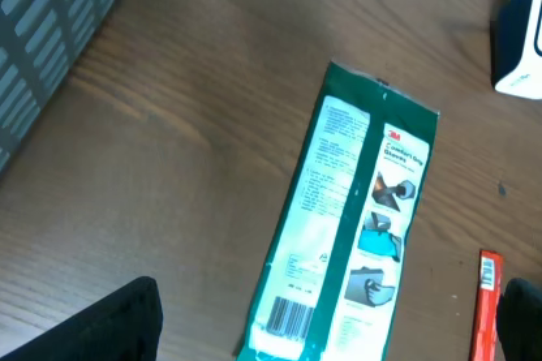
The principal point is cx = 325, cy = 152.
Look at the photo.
Compute the offset of the red packet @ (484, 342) from the fingertips (where they meet when closed) in the camera frame, x right, y down, z forward, in cm.

16.7, 16.7, 35.0

Suppose the fingertips of the gripper sit at the origin. Along the camera axes, x right, y down, z forward, where is the white barcode label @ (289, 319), in cm?

-3.1, 11.2, 27.1

